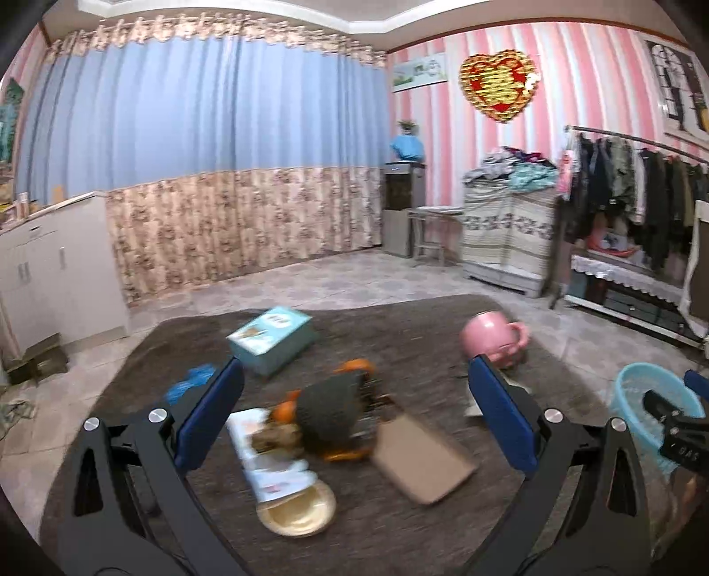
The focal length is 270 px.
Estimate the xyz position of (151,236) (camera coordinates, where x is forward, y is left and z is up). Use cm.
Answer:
(173.4, 162.3, 36.3)

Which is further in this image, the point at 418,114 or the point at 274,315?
the point at 418,114

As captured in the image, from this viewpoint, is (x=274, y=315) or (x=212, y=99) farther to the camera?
(x=212, y=99)

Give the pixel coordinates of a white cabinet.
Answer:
[53, 266]

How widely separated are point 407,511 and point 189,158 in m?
2.399

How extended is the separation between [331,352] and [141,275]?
2.177 metres

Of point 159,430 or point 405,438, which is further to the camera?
point 405,438

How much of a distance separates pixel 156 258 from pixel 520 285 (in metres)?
2.887

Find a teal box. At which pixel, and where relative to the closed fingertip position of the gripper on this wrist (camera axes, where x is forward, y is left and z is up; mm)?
[273,339], offset (234, 113, -45)

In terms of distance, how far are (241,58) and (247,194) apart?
134.5 cm

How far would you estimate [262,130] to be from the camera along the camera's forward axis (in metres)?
2.066

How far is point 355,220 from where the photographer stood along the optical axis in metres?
2.958

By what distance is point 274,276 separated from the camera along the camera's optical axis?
234.1cm

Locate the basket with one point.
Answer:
(634, 398)

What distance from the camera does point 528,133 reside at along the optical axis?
5.836ft

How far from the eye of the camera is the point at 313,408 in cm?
24.1

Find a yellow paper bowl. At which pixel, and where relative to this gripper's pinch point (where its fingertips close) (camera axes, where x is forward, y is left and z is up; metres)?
[297, 512], offset (0.038, 0.048, -0.163)

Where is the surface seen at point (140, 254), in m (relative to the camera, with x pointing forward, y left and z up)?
(1.702, 1.719, 0.222)

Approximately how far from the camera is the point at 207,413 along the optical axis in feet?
0.236

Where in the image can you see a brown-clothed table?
(399, 523)

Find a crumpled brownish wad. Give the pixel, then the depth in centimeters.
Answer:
[275,436], 22.0 centimeters

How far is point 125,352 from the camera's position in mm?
1116

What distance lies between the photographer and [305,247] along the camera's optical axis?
2725 mm
